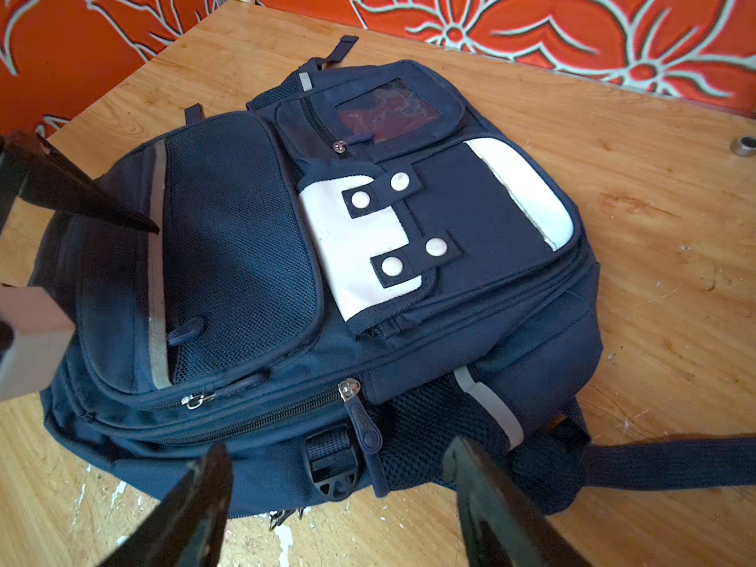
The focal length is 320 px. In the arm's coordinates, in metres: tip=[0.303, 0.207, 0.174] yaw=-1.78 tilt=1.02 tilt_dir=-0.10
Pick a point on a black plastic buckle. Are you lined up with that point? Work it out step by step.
Black plastic buckle: at (335, 467)
Going straight down, the gripper lands at: (369, 464)
Error right in the image: about -0.020 m
Error up in the image: about -0.001 m
Image right, in the arm's axes = (cos(yaw), sin(yaw)) = (cos(-1.78), sin(-1.78)) = (-0.208, -0.978)
Image up, in the arm's axes = (-sin(yaw), cos(yaw)) = (0.978, -0.208)
Move = error right * image right + error up * image up = -0.020 * (-0.208, -0.978) + (-0.001) * (0.978, -0.208) = (0.003, 0.020) m
Target = tip + move = (0.303, 0.207) + (0.003, 0.020) = (0.306, 0.227) m
Length of the move = sqrt(0.003^2 + 0.020^2) = 0.02022 m
Lined up (within 0.02 m)? 0.02022 >= 0.02, so no
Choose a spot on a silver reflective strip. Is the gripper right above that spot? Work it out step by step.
Silver reflective strip: at (156, 274)
Going straight down, the gripper lands at: (369, 464)
Error right in the image: about -0.139 m
Error up in the image: about 0.107 m
Image right, in the arm's axes = (cos(yaw), sin(yaw)) = (cos(-1.78), sin(-1.78)) = (-0.208, -0.978)
Image up, in the arm's axes = (-sin(yaw), cos(yaw)) = (0.978, -0.208)
Move = error right * image right + error up * image up = -0.139 * (-0.208, -0.978) + 0.107 * (0.978, -0.208) = (0.134, 0.114) m
Target = tip + move = (0.303, 0.207) + (0.134, 0.114) = (0.437, 0.321) m
Length of the move = sqrt(0.134^2 + 0.114^2) = 0.176 m
Lined up (within 0.02 m)? 0.176 >= 0.02, so no
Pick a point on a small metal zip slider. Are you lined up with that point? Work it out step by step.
Small metal zip slider: at (193, 400)
Going straight down, the gripper lands at: (369, 464)
Error right in the image: about -0.096 m
Error up in the image: about 0.030 m
Image right, in the arm's axes = (cos(yaw), sin(yaw)) = (cos(-1.78), sin(-1.78)) = (-0.208, -0.978)
Image up, in the arm's axes = (-sin(yaw), cos(yaw)) = (0.978, -0.208)
Move = error right * image right + error up * image up = -0.096 * (-0.208, -0.978) + 0.030 * (0.978, -0.208) = (0.049, 0.088) m
Target = tip + move = (0.303, 0.207) + (0.049, 0.088) = (0.352, 0.295) m
Length of the move = sqrt(0.049^2 + 0.088^2) = 0.101 m
Lined up (within 0.02 m)? 0.101 >= 0.02, so no
